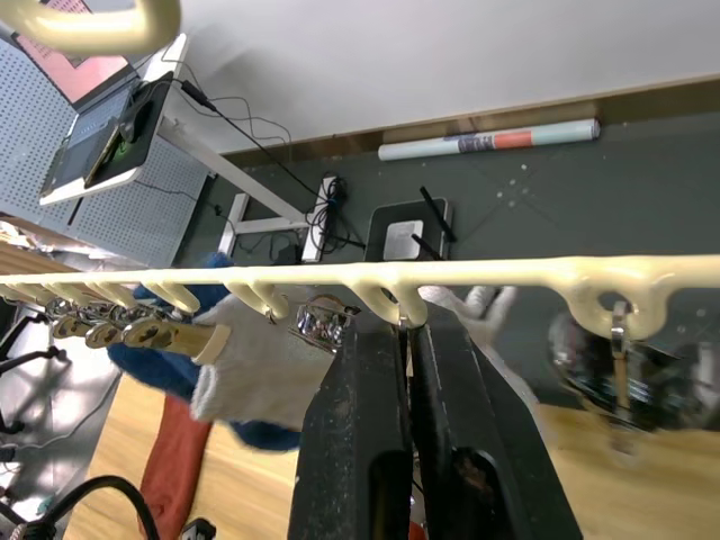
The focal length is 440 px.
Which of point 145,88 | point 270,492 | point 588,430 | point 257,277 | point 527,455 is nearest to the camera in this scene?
point 527,455

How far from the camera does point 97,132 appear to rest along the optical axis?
3.708 feet

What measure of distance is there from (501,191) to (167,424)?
982mm

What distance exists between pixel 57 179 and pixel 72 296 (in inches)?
51.62

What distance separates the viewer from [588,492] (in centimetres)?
28.2

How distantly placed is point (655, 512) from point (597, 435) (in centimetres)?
5.0

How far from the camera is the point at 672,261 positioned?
6.3 centimetres

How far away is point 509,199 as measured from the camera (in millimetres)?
1159

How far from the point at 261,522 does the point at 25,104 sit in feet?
5.190

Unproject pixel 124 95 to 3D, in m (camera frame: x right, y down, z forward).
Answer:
(-0.595, -0.431, 1.099)

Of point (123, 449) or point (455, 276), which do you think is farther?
point (123, 449)

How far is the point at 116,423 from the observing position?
585 mm

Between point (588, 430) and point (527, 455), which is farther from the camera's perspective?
point (588, 430)

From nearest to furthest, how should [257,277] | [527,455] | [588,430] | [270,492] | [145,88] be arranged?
1. [527,455]
2. [257,277]
3. [588,430]
4. [270,492]
5. [145,88]

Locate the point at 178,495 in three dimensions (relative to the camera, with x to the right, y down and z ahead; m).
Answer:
(-0.191, 0.242, 0.456)

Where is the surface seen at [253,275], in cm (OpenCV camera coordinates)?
(-2.3, 0.2, 9.5)

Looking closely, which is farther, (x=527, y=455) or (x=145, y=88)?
(x=145, y=88)

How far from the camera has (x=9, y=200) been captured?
1.388 meters

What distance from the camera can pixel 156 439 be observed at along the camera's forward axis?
51.4cm

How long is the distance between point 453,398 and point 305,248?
4.422 ft

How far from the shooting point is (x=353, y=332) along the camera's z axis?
0.081 meters

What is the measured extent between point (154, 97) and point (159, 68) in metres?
0.101

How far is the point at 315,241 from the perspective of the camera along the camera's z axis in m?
1.375
